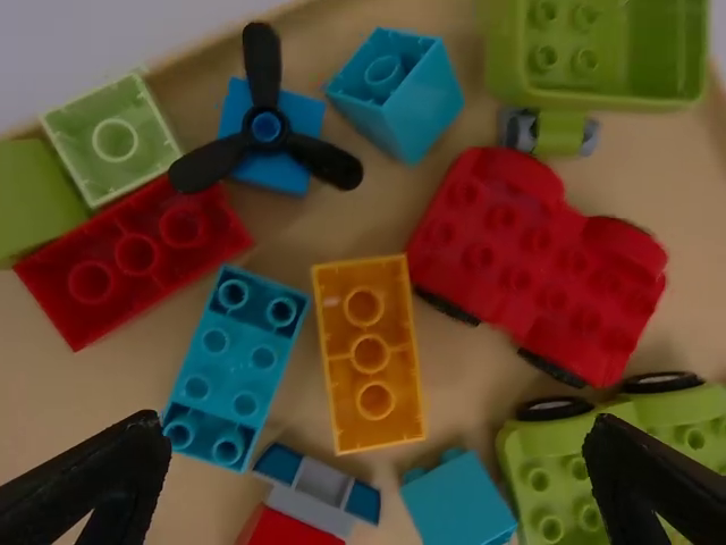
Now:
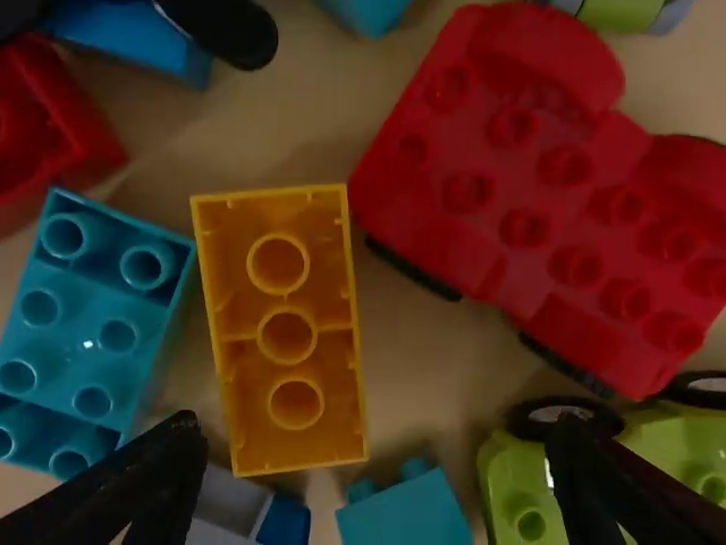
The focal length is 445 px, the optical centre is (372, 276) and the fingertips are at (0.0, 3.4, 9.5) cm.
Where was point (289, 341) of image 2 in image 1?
[370, 358]
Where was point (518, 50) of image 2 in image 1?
[503, 173]
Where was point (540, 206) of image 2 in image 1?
[524, 264]
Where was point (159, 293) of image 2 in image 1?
[285, 330]
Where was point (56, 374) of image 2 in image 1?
[222, 385]
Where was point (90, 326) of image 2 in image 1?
[245, 352]
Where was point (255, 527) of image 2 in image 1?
[343, 501]
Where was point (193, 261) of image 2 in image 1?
[308, 308]
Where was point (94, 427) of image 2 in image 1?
[237, 426]
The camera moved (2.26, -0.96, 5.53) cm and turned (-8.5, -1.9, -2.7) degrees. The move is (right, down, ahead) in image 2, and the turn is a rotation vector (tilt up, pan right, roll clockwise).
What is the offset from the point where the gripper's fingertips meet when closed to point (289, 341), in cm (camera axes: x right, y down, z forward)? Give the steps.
In image 1: (370, 358)
Lens distortion: small
Corrected for the turn = (370, 358) rotated by (8.5, 1.9, 2.7) degrees = (382, 291)
Disparity in x = 382 - 289 = 93 px
Pixels from centre = 382 - 372 = 10 px
Depth = (focal length * move right - pixels from centre * move ahead) / disparity = (445 * 2.26 - 10 * 5.53) / 93 = (1005.7 - 55.3) / 93 = 950.4 / 93 = 10.2 cm
Right of the camera = (x - centre x) * depth / focal length = (289 - 372) * 10.2 / 445 = -1.9 cm
Down from the camera = (y - centre y) * depth / focal length = (341 - 276) * 10.2 / 445 = 1.5 cm
From the fingertips = (right, down, depth) - fingertips = (-1.9, 1.5, 10.2) - (0.0, 3.4, 9.5) = (-1.9, -1.9, 0.7) cm
Would the fingertips close on that exact spot? no
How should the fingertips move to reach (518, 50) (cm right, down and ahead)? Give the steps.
In image 1: (503, 173)
Lens distortion: small
Corrected for the turn = (503, 173) rotated by (8.5, 1.9, 2.7) degrees = (532, 106)
Disparity in y = 106 - 50 = 56 px
Pixels from centre = 106 - 276 = -170 px
Depth = (focal length * move down - pixels from centre * move ahead) / disparity = (445 * (-0.96) - (-170) * 5.53) / 56 = (-427.2 - (-940.1)) / 56 = 512.9 / 56 = 9.2 cm
Right of the camera = (x - centre x) * depth / focal length = (518 - 372) * 9.2 / 445 = 3.0 cm
Down from the camera = (y - centre y) * depth / focal length = (50 - 276) * 9.2 / 445 = -4.7 cm
From the fingertips = (right, down, depth) - fingertips = (3.0, -4.7, 9.2) - (0.0, 3.4, 9.5) = (3.0, -8.1, -0.3) cm
Would the fingertips close on that exact spot? no
